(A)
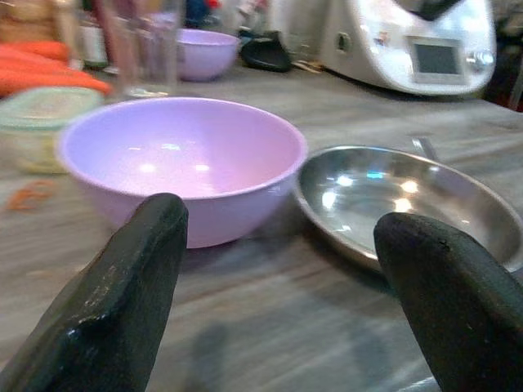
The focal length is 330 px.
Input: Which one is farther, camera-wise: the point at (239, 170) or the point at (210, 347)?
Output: Farther: the point at (239, 170)
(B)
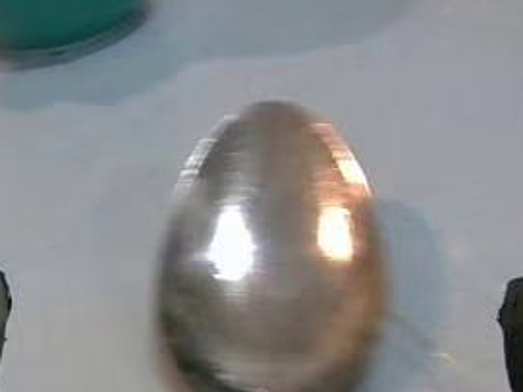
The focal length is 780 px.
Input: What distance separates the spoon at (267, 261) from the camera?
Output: 5.1 in from the camera.
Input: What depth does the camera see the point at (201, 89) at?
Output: It's 8.5 in away.
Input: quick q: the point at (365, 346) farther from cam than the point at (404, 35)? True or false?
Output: False.
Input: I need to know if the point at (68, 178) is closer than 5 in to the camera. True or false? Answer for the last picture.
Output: False.
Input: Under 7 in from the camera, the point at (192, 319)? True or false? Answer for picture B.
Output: True.
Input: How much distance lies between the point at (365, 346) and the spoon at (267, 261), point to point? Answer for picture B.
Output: Around 0.8 in.
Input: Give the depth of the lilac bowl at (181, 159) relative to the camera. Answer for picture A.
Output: Close to 9.6 in.
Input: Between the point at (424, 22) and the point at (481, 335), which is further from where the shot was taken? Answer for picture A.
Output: The point at (424, 22) is the farther one.
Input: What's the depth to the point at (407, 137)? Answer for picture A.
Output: 16.2 in or so.
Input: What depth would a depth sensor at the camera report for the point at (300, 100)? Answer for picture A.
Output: About 19.3 in from the camera.
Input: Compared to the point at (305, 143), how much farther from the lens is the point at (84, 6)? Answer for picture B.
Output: Roughly 4.2 in farther from the camera.
